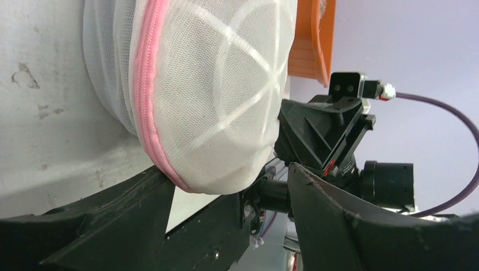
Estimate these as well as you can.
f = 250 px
Q: Compute the lateral displacement of the seemingly laundry bag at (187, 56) from the center of the fingertips. (in cm) Answer in JSON. Use signs: + is right.
A: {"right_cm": -1.4}
Q: Looking at this photo, what's the depth of the seemingly laundry bag? (in cm) Answer in JSON.
A: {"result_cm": 9.0}
